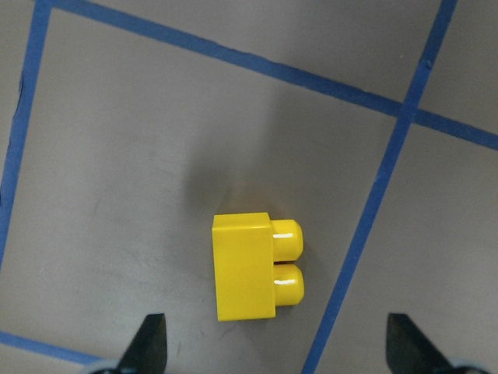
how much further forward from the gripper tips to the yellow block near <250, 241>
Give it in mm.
62 mm
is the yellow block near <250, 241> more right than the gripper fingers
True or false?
false
